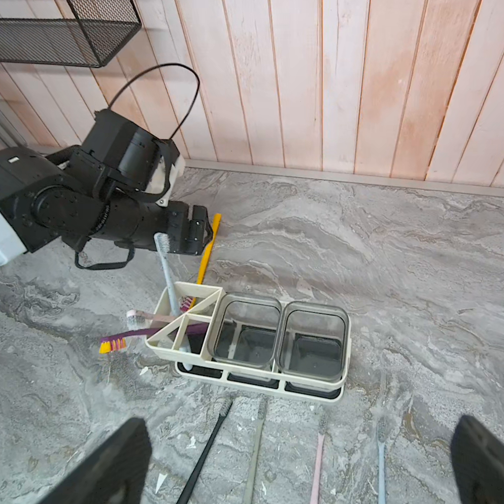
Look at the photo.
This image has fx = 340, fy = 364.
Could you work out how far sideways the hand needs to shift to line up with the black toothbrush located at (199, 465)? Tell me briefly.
Just about 5.1 inches to the left.
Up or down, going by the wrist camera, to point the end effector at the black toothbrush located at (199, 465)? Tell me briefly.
I'd say down.
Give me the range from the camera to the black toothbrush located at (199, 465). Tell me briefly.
The black toothbrush located at (199, 465) sits about 16.4 inches away.
